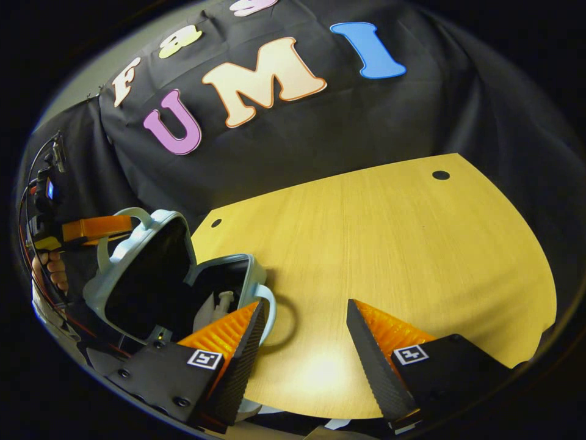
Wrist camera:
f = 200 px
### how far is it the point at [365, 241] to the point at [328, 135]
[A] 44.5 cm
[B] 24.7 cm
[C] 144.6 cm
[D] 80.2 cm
[A]

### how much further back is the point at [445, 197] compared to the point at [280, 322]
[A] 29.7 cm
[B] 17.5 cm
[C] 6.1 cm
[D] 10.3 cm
[C]

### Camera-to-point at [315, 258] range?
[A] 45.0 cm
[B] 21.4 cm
[A]

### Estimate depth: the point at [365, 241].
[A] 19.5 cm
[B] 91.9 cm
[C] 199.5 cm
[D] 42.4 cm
[D]

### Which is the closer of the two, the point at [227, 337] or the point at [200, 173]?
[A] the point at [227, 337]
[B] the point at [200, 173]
[A]

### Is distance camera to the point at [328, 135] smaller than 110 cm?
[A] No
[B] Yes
[B]

